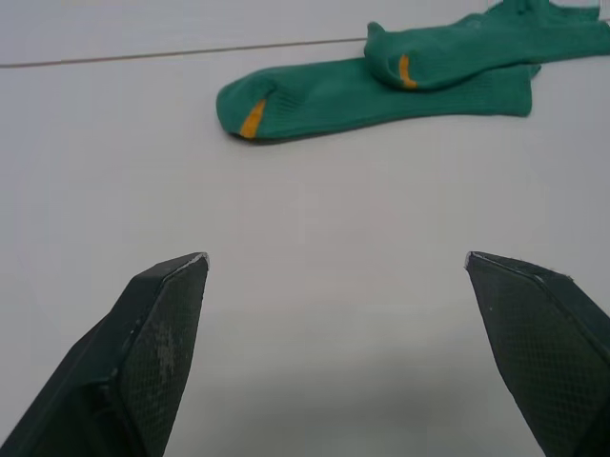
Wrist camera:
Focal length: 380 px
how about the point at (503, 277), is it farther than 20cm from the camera nope
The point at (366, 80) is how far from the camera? 25.2cm
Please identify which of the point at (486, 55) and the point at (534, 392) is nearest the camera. the point at (534, 392)
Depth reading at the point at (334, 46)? 28.4cm
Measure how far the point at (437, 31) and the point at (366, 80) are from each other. 7.7cm
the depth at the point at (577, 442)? 6.2cm
